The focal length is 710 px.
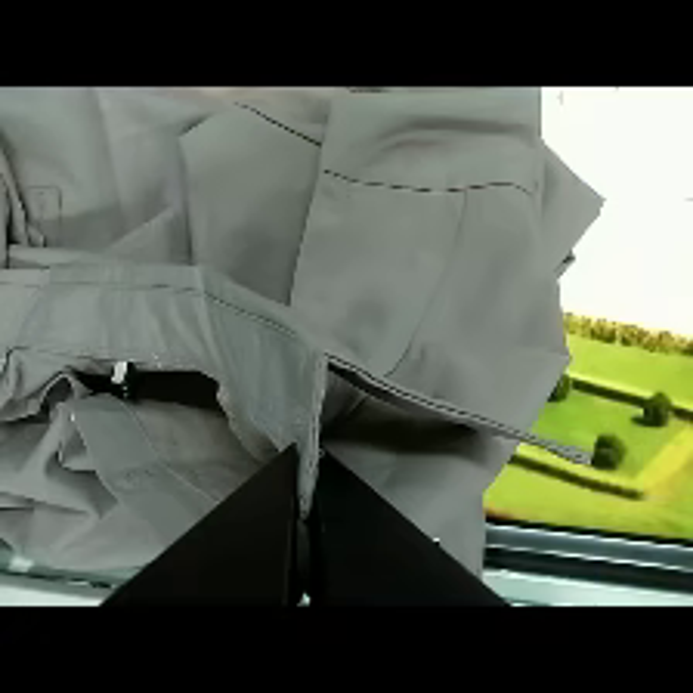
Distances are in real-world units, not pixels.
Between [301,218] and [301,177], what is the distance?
0.90 inches

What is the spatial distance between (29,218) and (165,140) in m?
0.109

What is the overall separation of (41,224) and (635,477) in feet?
1.282

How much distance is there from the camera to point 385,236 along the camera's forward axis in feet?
1.254

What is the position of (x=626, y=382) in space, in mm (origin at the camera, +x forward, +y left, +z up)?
(384, -176, 1)

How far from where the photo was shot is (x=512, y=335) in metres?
0.373

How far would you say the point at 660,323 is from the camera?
38.0 centimetres

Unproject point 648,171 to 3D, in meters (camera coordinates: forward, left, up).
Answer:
(0.376, -0.184, 0.113)

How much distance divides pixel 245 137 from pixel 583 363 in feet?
0.753

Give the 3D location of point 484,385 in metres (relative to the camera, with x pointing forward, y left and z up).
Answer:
(0.369, -0.096, 0.000)

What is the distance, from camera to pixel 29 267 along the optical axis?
440 mm

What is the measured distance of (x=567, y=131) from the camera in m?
0.383

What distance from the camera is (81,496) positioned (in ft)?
1.382

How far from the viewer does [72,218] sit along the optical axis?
0.459 meters

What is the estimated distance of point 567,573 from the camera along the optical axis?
392 millimetres

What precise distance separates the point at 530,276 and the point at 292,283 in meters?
0.129

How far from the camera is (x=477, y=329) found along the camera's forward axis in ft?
1.231
